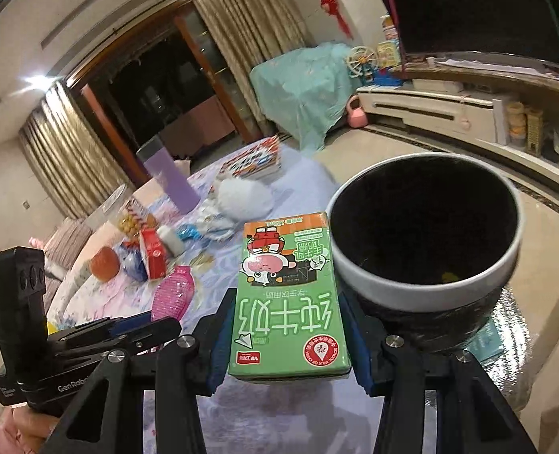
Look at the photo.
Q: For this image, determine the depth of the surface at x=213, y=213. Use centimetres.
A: roughly 35.0 cm
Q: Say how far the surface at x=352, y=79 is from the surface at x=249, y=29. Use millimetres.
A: roughly 1371 mm
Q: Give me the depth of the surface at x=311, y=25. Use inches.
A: roughly 78.2 in
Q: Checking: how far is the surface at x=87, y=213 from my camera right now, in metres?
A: roughly 2.356 m
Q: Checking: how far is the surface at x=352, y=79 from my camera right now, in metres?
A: roughly 1.594 m
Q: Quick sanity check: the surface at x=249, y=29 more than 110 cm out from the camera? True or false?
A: true
